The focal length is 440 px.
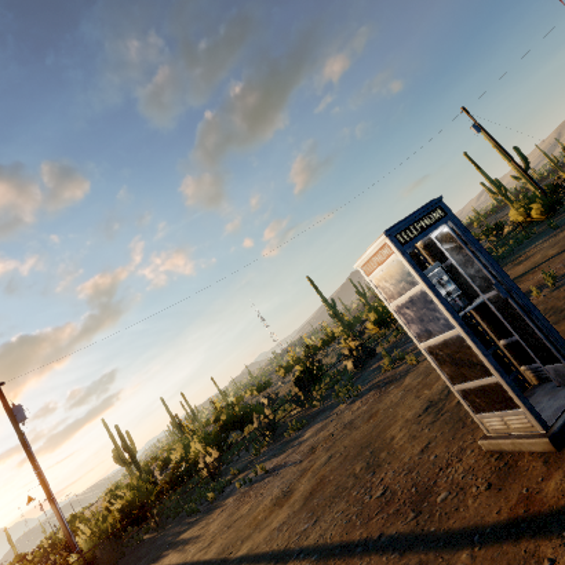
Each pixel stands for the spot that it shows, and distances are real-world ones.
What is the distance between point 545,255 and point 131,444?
151 ft

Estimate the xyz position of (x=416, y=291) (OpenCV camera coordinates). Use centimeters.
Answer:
(155, 8, 507)

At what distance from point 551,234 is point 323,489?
51.4 ft

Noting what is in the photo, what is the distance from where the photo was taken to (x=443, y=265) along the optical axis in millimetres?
5917

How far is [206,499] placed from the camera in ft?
51.5

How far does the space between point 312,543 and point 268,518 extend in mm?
2950

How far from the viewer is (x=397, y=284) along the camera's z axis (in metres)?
5.33

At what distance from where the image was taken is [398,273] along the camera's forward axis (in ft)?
17.0

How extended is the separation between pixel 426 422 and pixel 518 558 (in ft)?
14.1

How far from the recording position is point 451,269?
5.85 meters

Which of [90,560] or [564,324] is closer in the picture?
[564,324]

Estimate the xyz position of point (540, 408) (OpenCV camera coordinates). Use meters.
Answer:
(2.89, 1.37, 5.09)

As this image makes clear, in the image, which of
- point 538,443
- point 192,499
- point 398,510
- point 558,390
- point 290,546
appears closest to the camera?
point 538,443

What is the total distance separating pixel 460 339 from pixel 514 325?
88cm

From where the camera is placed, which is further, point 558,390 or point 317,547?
point 317,547

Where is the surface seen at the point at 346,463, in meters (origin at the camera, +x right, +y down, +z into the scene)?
(1.26, 3.41, 9.03)

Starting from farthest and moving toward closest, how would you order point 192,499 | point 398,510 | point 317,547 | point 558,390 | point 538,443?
point 192,499, point 317,547, point 398,510, point 558,390, point 538,443

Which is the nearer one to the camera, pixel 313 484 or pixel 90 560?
pixel 313 484

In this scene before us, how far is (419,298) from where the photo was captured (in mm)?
5124

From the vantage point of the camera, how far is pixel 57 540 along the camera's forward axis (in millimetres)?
41089

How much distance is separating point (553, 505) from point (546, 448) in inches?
32.3

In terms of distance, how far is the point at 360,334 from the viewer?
35.6 meters

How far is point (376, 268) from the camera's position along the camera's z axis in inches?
216
